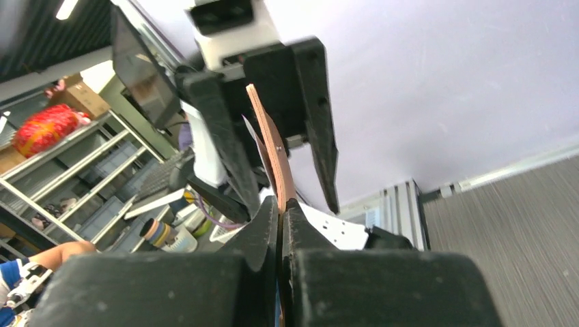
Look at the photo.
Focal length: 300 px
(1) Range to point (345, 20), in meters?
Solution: approx. 0.558 meters
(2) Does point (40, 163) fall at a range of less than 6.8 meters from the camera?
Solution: yes
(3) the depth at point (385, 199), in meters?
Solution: approx. 0.745 meters
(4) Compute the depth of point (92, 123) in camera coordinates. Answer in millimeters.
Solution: approx. 3719 millimeters
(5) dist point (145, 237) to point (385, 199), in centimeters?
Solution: approx. 331.4 centimeters
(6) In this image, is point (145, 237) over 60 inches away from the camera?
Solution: yes
